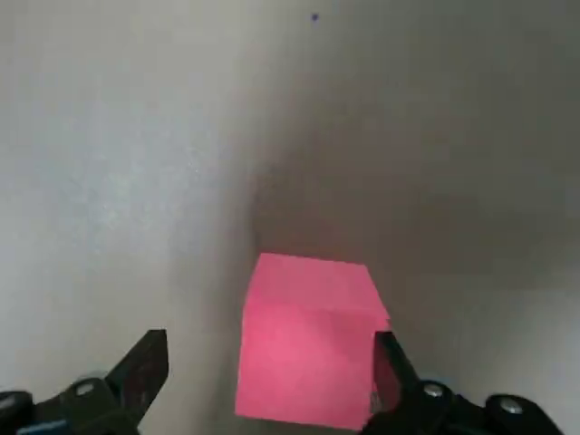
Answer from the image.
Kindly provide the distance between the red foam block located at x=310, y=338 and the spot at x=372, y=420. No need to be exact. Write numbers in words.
Seven centimetres
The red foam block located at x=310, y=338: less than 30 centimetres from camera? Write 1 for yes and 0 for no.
1
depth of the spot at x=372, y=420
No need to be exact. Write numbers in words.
Eight centimetres
